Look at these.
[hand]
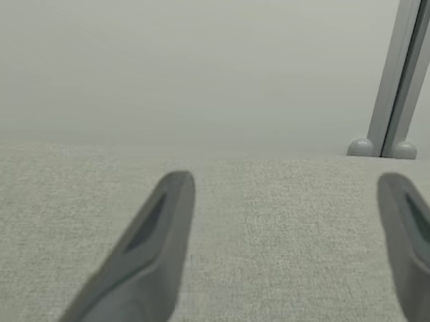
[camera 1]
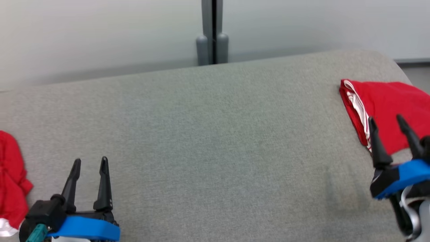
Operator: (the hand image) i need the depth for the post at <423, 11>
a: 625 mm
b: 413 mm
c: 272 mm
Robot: a: 625 mm
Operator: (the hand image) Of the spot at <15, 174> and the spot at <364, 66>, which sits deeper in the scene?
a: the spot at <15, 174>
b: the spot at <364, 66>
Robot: b: the spot at <364, 66>
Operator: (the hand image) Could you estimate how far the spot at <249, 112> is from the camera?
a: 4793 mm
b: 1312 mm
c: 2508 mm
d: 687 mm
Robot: d: 687 mm
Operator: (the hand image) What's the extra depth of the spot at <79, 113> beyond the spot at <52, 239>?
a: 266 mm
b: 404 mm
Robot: b: 404 mm
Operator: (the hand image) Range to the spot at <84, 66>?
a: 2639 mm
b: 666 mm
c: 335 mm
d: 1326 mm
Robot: b: 666 mm
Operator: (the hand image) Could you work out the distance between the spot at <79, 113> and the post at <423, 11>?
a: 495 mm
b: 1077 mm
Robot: a: 495 mm
